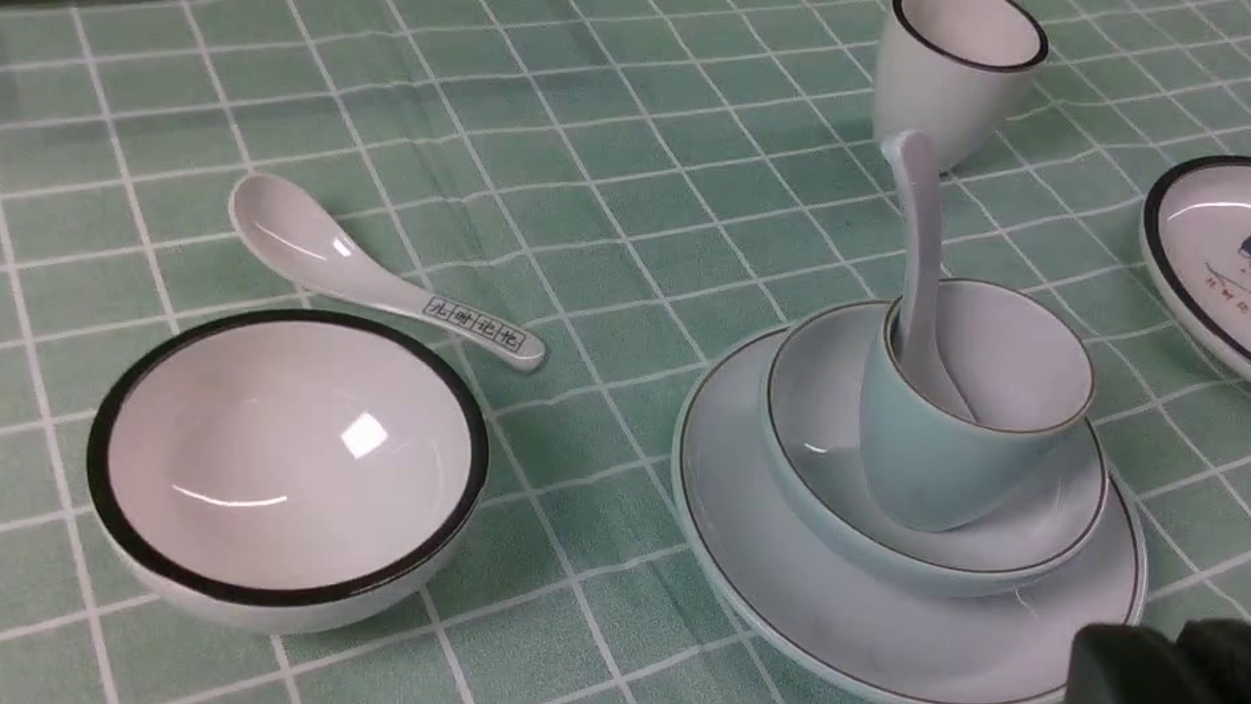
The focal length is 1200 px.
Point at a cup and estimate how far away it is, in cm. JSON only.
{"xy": [963, 49], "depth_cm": 59.1}
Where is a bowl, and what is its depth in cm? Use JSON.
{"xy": [290, 437], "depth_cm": 39.5}
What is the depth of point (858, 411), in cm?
46.0
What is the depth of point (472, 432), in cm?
38.2
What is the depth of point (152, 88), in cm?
52.6
